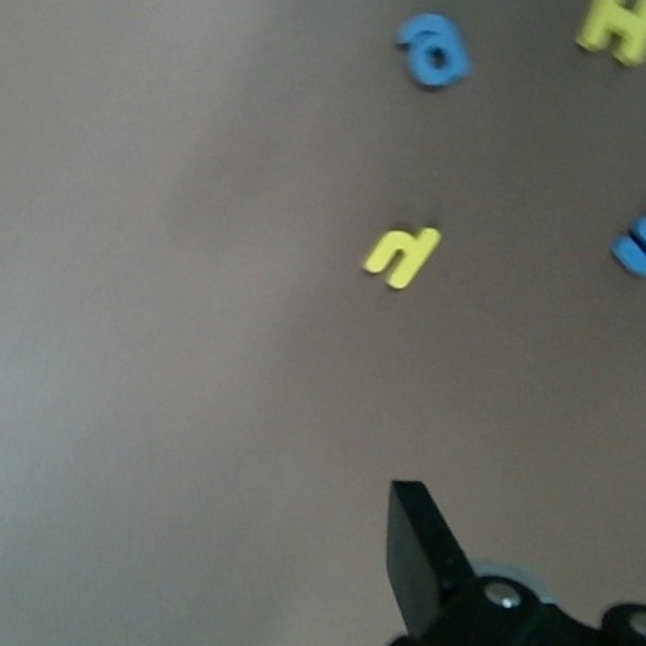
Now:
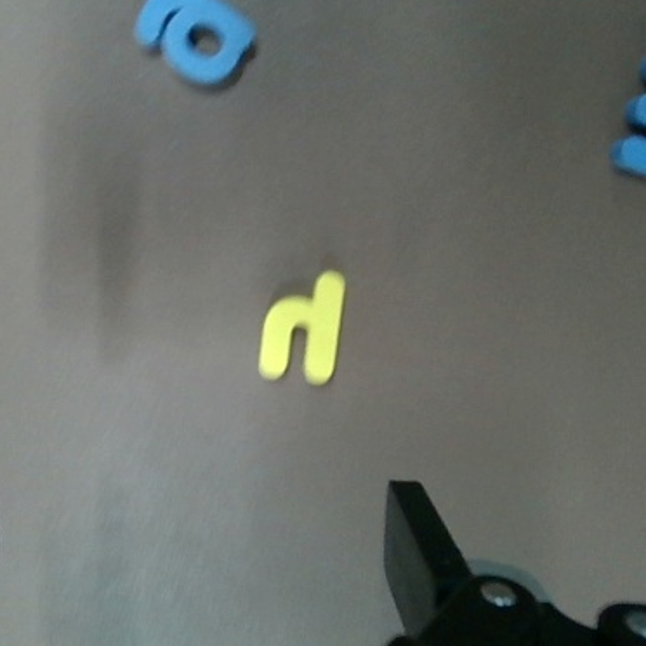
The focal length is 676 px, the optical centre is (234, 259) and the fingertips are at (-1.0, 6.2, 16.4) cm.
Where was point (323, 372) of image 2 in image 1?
[403, 282]
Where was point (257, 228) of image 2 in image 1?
[400, 183]
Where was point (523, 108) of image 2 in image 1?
[581, 191]
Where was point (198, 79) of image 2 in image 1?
[418, 77]
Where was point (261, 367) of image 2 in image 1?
[366, 263]
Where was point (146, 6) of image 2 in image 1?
[414, 18]
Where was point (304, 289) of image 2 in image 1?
[413, 231]
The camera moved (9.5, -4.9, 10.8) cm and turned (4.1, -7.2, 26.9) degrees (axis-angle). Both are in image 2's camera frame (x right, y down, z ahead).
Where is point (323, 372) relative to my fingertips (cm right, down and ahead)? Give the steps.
Match in image 1: (403, 282)
Lens distortion: small
Without the rotation = (403, 282) rotated by (-4.1, 7.2, -26.9) degrees = (497, 228)
Parallax in x = 497 - 323 = 174 px
Pixels from centre = 497 - 234 = 263 px
Depth = (focal length * move right - pixels from centre * move ahead) / parallax = (676 * 9.5 - 263 * 10.8) / 174 = (6422 - 2840.4) / 174 = 3581.6 / 174 = 20.6 cm
Right of the camera = (x - centre x) * depth / focal length = (323 - 234) * 20.6 / 676 = 2.7 cm
Down from the camera = (y - centre y) * depth / focal length = (372 - 259) * 20.6 / 676 = 3.4 cm
From the fingertips = (right, down, depth) - fingertips = (2.7, 3.4, 20.6) - (-1.0, 6.2, 16.4) = (3.7, -2.8, 4.2) cm
Between the fingers? no
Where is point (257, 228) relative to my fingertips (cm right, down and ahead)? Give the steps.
Match in image 1: (400, 183)
Lens distortion: small
Without the rotation = (400, 183) rotated by (-4.1, 7.2, -26.9) degrees = (445, 140)
Parallax in x = 445 - 257 = 188 px
Pixels from centre = 445 - 234 = 211 px
Depth = (focal length * move right - pixels from centre * move ahead) / parallax = (676 * 9.5 - 211 * 10.8) / 188 = (6422 - 2278.8) / 188 = 4143.2 / 188 = 22.0 cm
Right of the camera = (x - centre x) * depth / focal length = (257 - 234) * 22.0 / 676 = 0.7 cm
Down from the camera = (y - centre y) * depth / focal length = (228 - 259) * 22.0 / 676 = -1.0 cm
From the fingertips = (right, down, depth) - fingertips = (0.7, -1.0, 22.0) - (-1.0, 6.2, 16.4) = (1.7, -7.2, 5.6) cm
Between the fingers? no
